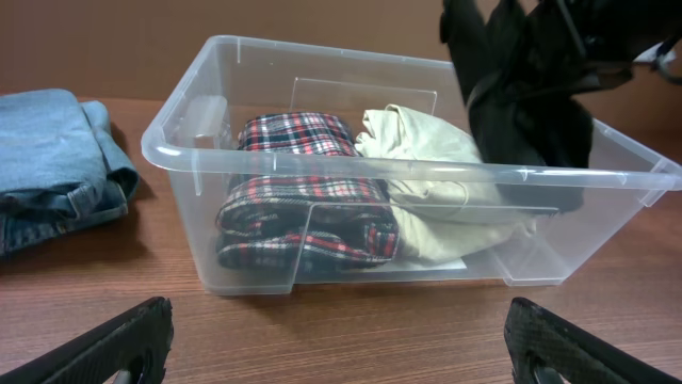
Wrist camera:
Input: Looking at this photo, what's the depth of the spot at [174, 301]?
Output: about 26.0 cm
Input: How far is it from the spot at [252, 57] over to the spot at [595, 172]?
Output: about 35.4 cm
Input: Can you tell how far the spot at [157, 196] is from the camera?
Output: about 35.6 cm
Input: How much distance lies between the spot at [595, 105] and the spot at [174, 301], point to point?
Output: about 83.8 cm
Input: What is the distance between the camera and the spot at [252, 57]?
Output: about 40.1 cm
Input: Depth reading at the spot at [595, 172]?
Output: about 23.4 cm
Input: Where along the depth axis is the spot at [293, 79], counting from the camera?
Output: about 42.6 cm
